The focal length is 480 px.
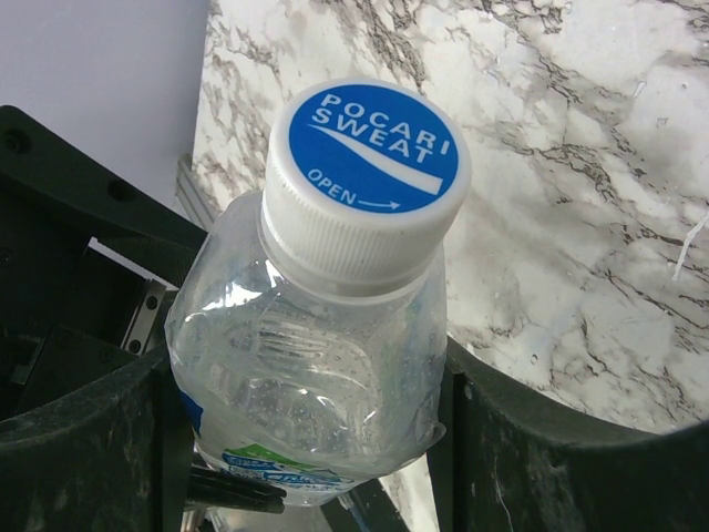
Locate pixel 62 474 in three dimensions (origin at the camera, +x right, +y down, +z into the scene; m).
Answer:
(-0.040, 0.029, 0.063)

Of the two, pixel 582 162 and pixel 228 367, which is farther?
pixel 582 162

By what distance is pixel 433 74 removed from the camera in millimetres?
294

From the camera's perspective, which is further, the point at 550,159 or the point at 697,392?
the point at 550,159

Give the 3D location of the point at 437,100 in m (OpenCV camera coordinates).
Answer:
(0.050, -0.101, 0.296)

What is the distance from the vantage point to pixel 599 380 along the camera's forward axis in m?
0.240

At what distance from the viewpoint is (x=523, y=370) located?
0.276m

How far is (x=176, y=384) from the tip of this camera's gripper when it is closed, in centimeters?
5.0

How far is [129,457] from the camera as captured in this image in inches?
3.32

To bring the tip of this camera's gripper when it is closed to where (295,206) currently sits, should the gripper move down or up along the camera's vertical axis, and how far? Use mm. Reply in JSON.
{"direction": "up", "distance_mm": 28}

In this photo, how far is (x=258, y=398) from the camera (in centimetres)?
9.3

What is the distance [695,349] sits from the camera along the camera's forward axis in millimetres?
205

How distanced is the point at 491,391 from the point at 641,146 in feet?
0.560

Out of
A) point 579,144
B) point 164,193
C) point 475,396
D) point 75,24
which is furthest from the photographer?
point 164,193

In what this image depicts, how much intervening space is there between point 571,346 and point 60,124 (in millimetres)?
621

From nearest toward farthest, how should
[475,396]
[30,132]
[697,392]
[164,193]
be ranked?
1. [475,396]
2. [30,132]
3. [697,392]
4. [164,193]

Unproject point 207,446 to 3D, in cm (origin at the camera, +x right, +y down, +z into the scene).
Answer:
(-3.6, 4.4, 11.6)

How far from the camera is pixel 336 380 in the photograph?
0.091 m

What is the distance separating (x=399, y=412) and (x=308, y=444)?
1.9 centimetres

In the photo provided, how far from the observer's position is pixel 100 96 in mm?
582

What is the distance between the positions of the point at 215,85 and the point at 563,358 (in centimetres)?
48.8

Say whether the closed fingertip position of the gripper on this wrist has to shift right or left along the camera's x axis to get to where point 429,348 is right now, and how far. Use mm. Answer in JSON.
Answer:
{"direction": "right", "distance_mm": 30}

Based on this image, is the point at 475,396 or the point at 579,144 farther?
the point at 579,144

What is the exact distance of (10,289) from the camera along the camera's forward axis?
0.496 ft

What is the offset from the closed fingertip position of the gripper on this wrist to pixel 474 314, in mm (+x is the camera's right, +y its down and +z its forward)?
(87, 10, 150)

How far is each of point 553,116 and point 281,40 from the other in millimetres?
281

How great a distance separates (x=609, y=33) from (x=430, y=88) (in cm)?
10.7
